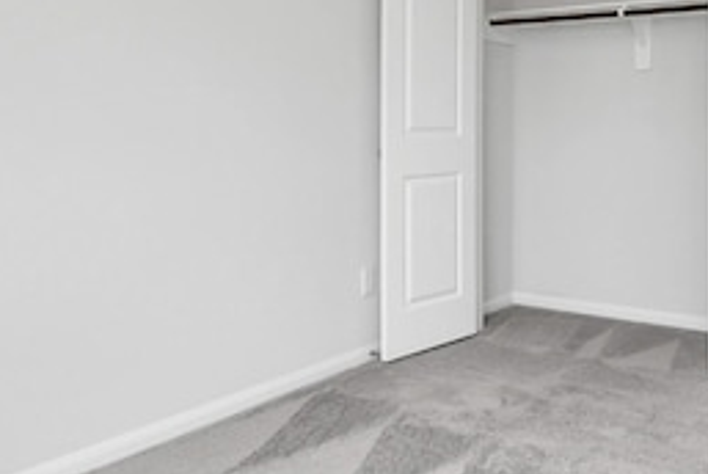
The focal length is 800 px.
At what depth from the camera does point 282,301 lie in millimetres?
3486

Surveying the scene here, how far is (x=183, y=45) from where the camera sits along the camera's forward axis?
2.99 m

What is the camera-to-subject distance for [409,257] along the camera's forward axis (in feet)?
12.7

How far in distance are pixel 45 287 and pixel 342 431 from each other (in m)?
1.12

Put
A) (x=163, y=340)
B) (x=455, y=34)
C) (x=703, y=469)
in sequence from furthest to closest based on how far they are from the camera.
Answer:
1. (x=455, y=34)
2. (x=163, y=340)
3. (x=703, y=469)

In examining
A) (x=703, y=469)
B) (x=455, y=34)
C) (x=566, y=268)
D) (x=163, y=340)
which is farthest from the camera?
(x=566, y=268)

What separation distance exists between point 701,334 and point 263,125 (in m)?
2.47

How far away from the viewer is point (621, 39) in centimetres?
422

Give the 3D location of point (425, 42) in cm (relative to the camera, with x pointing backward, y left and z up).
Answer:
(-378, -35, 94)

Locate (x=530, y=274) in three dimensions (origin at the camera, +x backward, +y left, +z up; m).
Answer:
(-4.78, -1.07, -0.22)

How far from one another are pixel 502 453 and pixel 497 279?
2.05 meters

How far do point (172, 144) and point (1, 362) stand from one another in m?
0.87

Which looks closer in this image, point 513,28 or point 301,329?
point 301,329

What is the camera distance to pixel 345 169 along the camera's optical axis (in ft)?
12.1

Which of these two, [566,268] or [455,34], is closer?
[455,34]

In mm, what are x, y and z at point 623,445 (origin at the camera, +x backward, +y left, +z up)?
(-2788, -945, -712)

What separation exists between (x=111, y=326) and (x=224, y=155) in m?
0.73

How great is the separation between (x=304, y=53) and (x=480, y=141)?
1.18m

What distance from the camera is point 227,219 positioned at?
3226mm

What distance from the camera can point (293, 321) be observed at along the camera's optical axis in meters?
3.54

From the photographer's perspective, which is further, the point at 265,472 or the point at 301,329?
the point at 301,329

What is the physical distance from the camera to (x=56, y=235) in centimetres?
274

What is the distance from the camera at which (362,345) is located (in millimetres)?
3876
